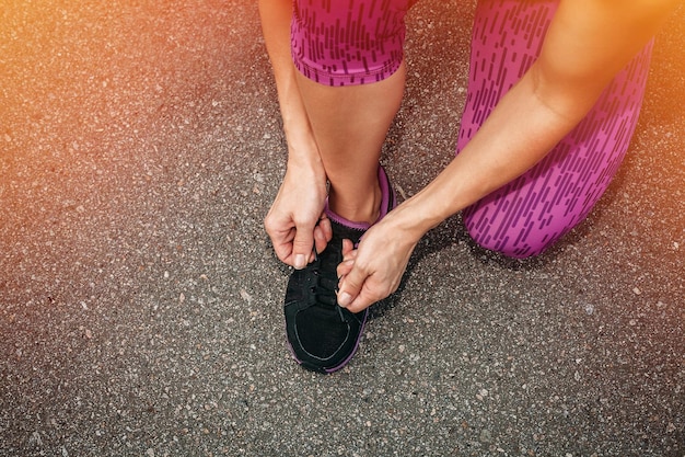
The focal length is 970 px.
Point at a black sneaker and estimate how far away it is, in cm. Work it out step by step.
Location: (320, 305)
Edge pixels: (309, 368), (379, 167)
Size in pixels = √((379 − 309)² + (368 − 167)²) = 213 px
Physical size ≈ 25.0 cm
Distance = focal length × physical size / size in pixels = 970 × 25.0 / 213 = 113.8 cm
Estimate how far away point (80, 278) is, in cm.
119.6
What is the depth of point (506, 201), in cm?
103.2
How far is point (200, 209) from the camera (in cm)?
122.0
